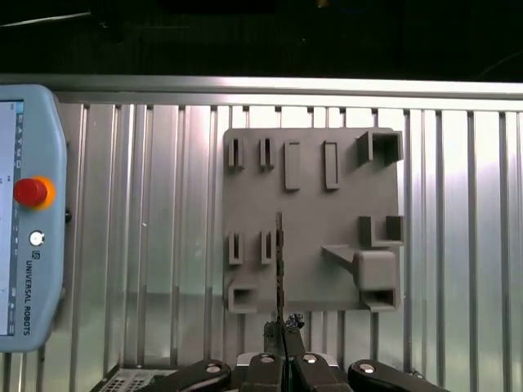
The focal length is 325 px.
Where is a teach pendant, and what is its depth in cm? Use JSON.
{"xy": [24, 270], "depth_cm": 34.6}
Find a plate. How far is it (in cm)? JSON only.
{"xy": [327, 221], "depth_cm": 38.2}
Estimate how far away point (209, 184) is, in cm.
39.1
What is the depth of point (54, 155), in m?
0.350
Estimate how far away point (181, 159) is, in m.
0.392
